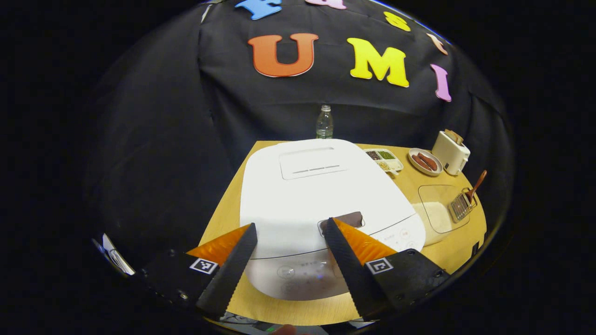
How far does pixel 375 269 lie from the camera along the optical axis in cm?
5.8

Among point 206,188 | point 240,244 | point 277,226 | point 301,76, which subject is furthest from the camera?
point 206,188

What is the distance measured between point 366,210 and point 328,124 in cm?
34.4

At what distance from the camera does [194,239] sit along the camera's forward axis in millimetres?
533

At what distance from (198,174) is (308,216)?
0.613 meters

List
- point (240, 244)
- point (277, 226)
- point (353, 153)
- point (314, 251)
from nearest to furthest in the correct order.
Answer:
1. point (240, 244)
2. point (314, 251)
3. point (277, 226)
4. point (353, 153)

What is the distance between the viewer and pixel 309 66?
463 mm

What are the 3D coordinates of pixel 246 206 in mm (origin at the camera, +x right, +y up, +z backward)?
(-61, -48, -161)

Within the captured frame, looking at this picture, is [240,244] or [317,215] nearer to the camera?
[240,244]

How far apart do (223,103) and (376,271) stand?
0.732 metres

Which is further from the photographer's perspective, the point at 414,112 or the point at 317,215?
the point at 414,112

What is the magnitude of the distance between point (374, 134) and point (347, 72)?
1.167 feet

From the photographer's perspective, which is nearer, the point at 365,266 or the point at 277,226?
the point at 365,266

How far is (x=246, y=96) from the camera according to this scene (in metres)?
0.524

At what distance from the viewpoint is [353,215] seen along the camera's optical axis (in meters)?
0.146

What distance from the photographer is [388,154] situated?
1.606 feet

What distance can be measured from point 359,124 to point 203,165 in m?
0.738

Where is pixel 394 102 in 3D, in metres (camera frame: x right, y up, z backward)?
(0.457, 0.368, -0.522)

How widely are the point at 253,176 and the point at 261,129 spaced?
48.7 cm

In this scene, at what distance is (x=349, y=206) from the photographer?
155 mm

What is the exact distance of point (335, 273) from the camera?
0.327 feet

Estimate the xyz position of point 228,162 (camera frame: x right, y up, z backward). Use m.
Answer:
(-0.363, 0.046, -0.713)

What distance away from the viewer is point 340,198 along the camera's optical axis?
0.540ft
